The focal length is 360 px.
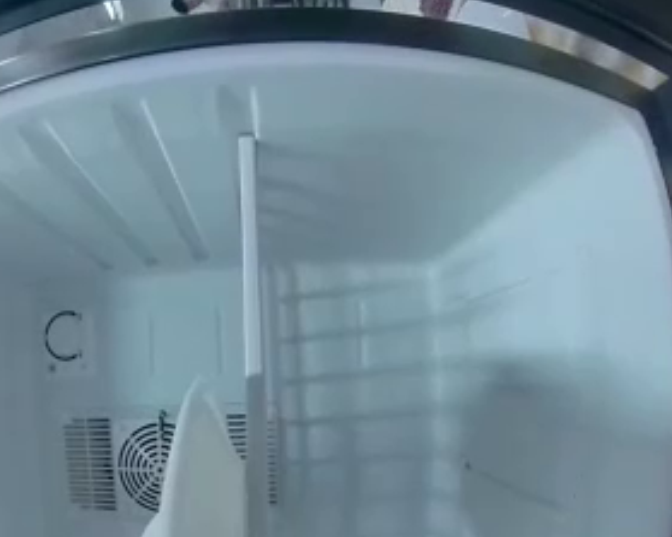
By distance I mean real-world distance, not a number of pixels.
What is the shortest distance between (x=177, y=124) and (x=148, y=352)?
0.208 m

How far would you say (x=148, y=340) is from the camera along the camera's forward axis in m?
0.278

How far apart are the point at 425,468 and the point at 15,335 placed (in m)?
0.382

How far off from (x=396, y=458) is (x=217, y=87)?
29.3 cm

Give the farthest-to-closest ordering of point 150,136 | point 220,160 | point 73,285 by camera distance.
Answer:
point 73,285, point 220,160, point 150,136

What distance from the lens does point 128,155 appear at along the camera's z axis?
0.493 feet

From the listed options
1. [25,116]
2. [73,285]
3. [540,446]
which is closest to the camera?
[25,116]

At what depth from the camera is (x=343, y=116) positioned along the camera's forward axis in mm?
156

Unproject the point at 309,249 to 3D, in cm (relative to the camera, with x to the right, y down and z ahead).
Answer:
(-2.0, -1.5, 29.2)

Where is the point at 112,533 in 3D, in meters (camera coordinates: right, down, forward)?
(-0.190, 0.226, 0.220)

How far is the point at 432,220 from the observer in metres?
0.261

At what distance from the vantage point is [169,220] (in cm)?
21.4

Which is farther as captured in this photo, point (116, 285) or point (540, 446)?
point (116, 285)

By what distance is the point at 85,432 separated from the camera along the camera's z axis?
0.243 metres

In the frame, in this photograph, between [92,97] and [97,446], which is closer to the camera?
[92,97]

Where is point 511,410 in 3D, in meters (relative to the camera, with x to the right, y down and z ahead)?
(0.120, 0.085, 0.231)

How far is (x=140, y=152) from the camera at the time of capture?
15.2 cm

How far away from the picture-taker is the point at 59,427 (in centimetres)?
23.9

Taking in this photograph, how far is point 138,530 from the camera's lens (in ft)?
0.743

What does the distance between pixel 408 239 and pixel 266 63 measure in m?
0.189

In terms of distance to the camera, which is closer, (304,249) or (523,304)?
(523,304)

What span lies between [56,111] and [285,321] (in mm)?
227

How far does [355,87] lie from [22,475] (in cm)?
36.2
